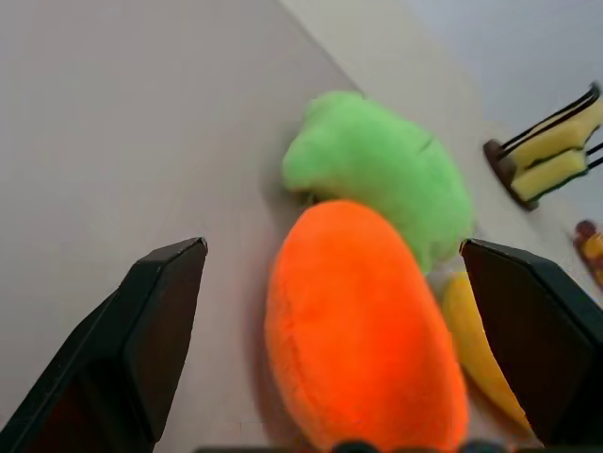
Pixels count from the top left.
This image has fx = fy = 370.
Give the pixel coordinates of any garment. I can't see the garment here.
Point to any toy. (364, 330)
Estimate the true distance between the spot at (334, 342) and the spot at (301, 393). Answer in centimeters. Just about 1.8 cm.
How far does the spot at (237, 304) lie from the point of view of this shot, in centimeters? It's 12.9 cm away.
